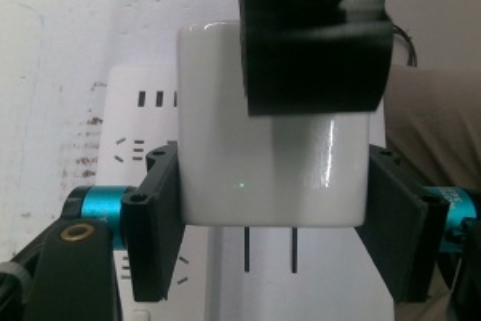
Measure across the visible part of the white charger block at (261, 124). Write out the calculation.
Physical size ~ 5.0 cm
Opposite edges: (179, 124), (368, 124)
Apparent size = 368 - 179 = 189 px
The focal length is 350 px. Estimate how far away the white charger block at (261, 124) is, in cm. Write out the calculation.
Depth = focal length * physical size / apparent size = 350 * 5.0 / 189 = 9.3 cm
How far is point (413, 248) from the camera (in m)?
0.076
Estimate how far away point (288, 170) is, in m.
0.092
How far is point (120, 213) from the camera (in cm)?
8.3
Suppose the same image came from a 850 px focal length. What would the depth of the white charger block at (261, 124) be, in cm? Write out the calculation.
Depth = focal length * physical size / apparent size = 850 * 5.0 / 189 = 22.5 cm
